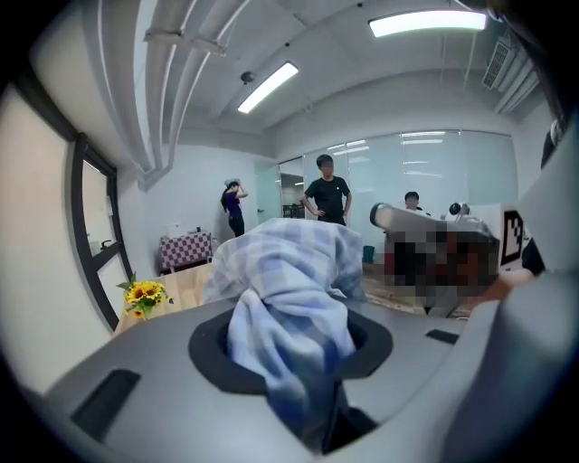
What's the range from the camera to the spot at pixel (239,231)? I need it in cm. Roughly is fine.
242 cm.

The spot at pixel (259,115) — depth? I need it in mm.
2657 mm.

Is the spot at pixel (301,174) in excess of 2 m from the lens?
Yes.

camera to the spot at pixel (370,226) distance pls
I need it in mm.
2511 mm.

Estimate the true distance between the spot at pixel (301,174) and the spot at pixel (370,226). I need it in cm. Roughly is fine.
222 cm.

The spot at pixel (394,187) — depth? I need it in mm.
2046 mm.

